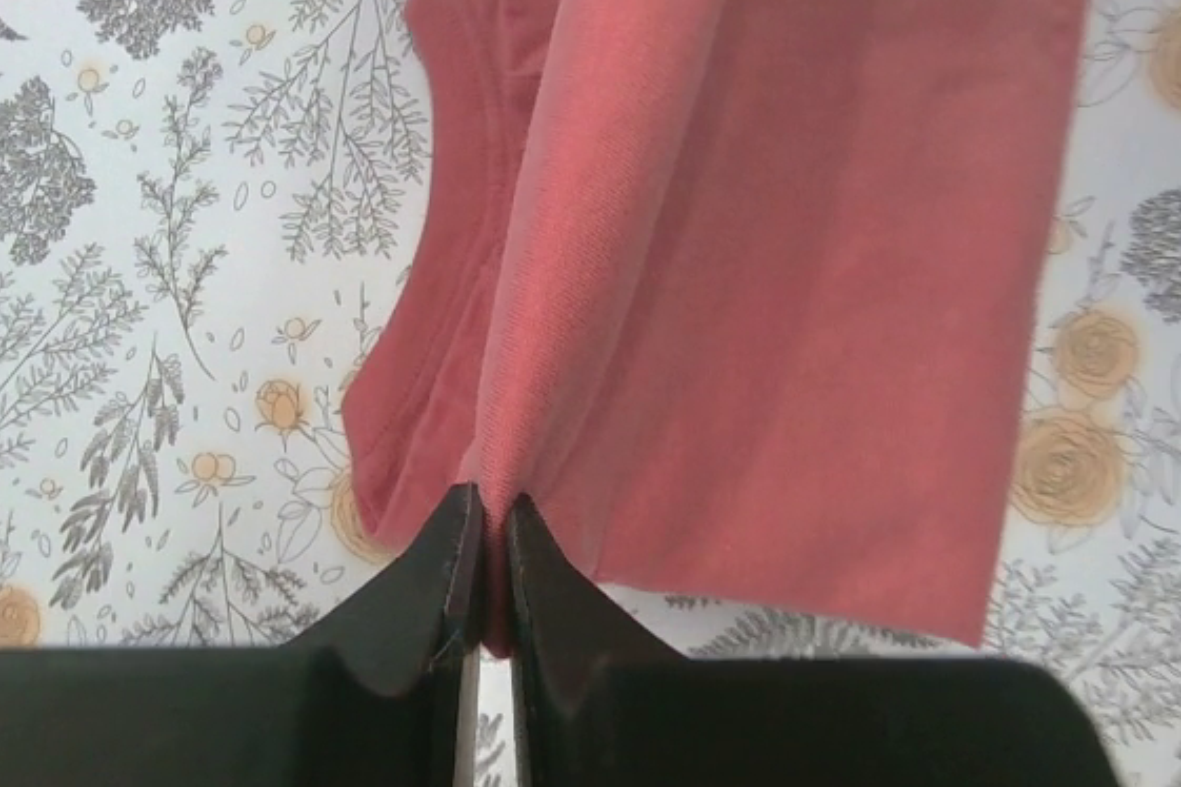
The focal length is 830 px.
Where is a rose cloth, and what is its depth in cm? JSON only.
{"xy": [716, 306], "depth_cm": 25.4}
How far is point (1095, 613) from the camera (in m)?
0.276
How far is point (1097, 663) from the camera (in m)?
0.275
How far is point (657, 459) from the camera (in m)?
0.252
